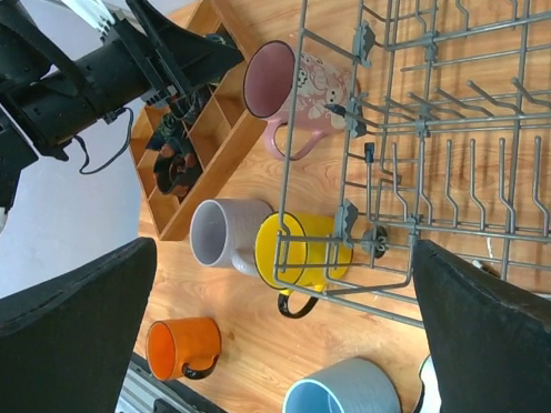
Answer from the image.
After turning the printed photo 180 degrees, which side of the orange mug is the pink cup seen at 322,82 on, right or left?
left
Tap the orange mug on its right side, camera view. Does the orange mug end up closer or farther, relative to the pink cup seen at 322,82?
farther
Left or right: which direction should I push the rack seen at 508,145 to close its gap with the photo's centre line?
left
